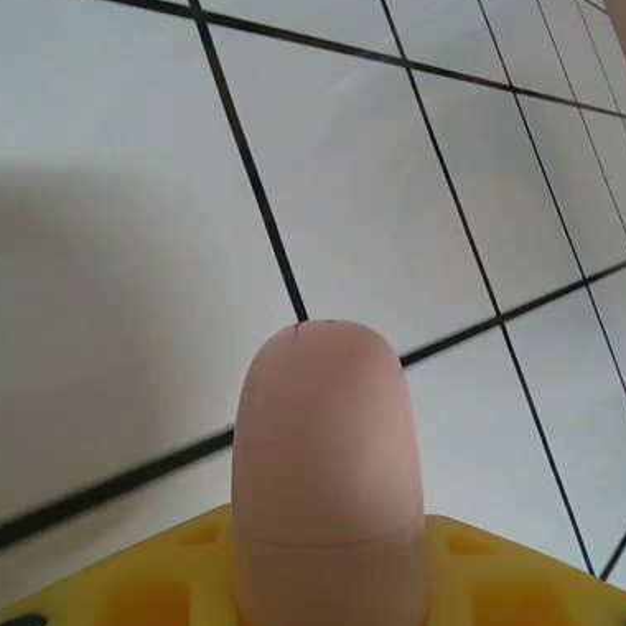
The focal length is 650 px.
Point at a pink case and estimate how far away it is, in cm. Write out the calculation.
Pixel: (328, 470)
Opposite edges: (231, 511), (422, 500)
Size in the image = sqrt((422 - 231)^2 + (511 - 500)^2) = 191 px
Real size ≈ 2.0 cm
Depth = focal length * real size / size in the image = 650 * 2.0 / 191 = 6.8 cm
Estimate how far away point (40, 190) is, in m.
0.117
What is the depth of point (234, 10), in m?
0.174
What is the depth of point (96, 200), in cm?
12.5
